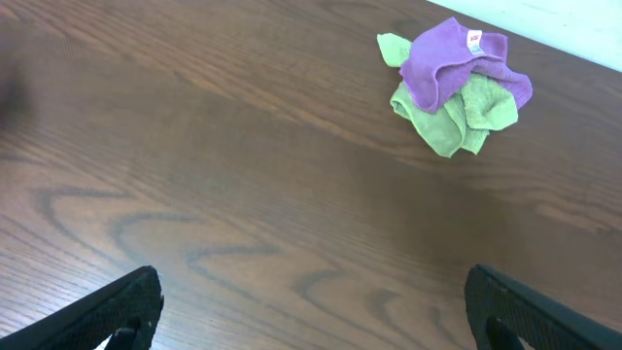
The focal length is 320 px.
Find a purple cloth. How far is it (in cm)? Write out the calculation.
Location: (441, 62)
Edge pixels: (401, 67), (505, 61)
Size in the image = sqrt((505 - 401)^2 + (67 - 61)^2) = 104 px
True size ≈ 14.9 cm
Depth = focal length * true size / size in the image = 320 * 14.9 / 104 = 45.8 cm
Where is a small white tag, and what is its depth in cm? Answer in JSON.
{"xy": [473, 35], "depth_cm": 43.9}
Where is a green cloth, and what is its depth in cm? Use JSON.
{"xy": [478, 111], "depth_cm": 46.6}
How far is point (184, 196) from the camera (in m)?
0.40
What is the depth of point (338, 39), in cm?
53.1
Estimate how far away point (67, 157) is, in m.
0.40
